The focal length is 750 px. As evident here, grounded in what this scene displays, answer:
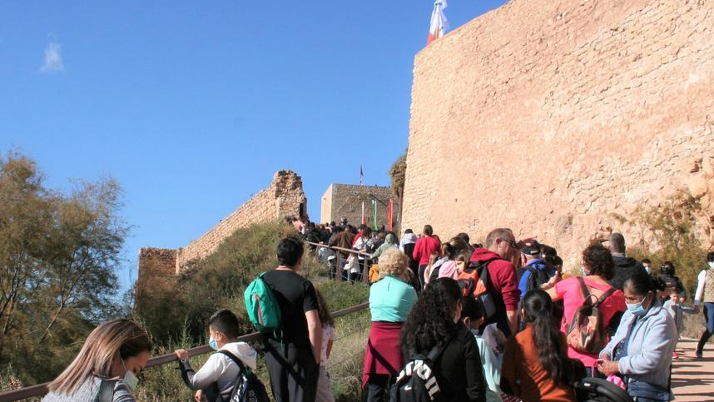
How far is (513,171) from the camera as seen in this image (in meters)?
22.1

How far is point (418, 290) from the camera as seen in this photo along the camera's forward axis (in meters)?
9.32

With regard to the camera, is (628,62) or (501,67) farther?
(501,67)

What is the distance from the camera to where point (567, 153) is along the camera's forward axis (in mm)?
19840

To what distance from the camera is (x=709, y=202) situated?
1411 cm

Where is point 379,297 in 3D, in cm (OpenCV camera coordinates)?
(15, 68, 530)

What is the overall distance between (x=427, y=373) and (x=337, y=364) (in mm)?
3465

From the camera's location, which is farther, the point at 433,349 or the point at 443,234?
the point at 443,234

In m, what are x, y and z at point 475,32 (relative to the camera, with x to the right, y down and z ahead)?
(3.87, -5.49, 24.83)

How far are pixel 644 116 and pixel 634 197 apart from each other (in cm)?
190

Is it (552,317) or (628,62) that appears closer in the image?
(552,317)

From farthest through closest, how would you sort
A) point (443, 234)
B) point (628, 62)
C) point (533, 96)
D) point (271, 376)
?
point (443, 234) → point (533, 96) → point (628, 62) → point (271, 376)

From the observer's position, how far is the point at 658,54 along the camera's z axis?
673 inches

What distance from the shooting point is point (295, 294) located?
4855 mm

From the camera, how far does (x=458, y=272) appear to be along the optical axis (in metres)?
6.10

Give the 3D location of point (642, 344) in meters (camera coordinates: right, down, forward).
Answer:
(1.61, 0.81, 4.29)

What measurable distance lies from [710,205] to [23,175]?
58.5 ft

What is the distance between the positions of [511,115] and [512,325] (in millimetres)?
17757

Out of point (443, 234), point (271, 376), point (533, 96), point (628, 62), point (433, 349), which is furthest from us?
point (443, 234)

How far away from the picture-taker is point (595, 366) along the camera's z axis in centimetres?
495

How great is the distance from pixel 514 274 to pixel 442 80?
71.3 feet

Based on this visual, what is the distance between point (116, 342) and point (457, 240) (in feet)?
14.9

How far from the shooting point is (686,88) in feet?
53.1
